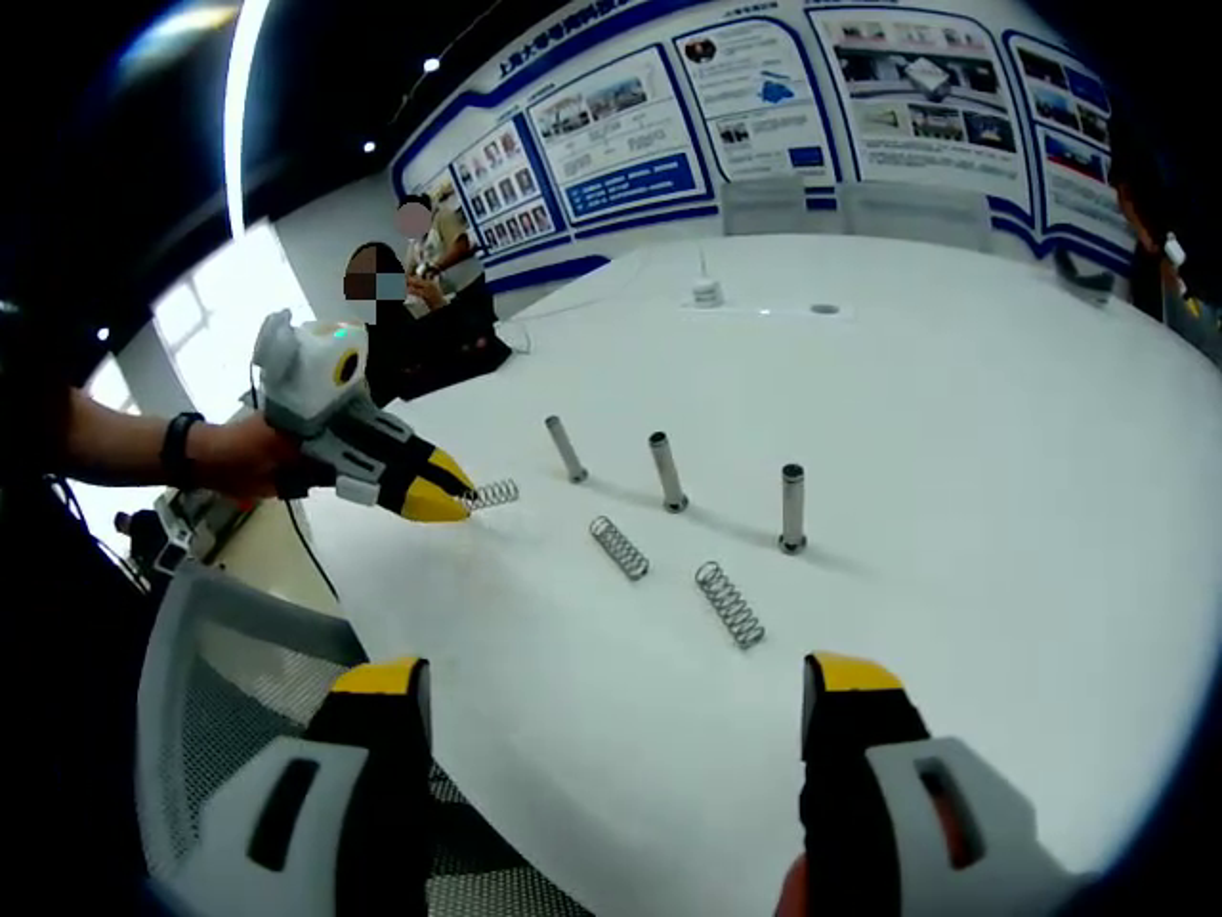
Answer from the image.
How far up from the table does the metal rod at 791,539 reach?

57 millimetres

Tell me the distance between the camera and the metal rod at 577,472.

321 millimetres

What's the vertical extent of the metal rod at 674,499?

57 millimetres

